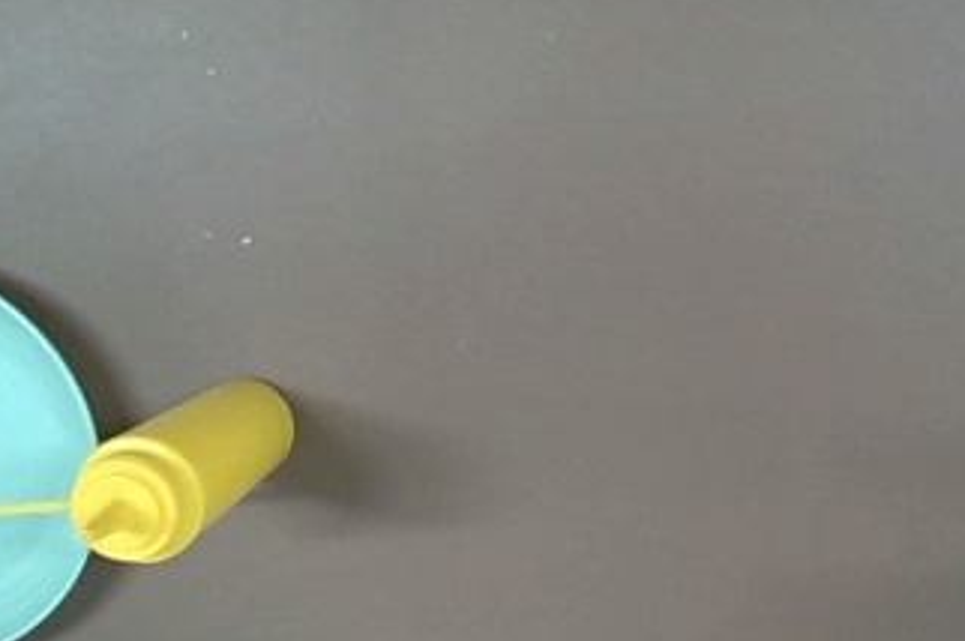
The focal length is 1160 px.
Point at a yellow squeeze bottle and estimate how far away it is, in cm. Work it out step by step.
Location: (175, 471)
Opposite edges: (159, 418), (211, 523)
Apparent size = sqrt((211 - 159)^2 + (523 - 418)^2) = 117 px
Real size ≈ 4.4 cm
Distance from the camera = focal length * real size / apparent size = 1160 * 4.4 / 117 = 43.6 cm
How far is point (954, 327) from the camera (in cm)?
54.1
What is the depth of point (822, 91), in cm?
52.2
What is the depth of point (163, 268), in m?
0.54
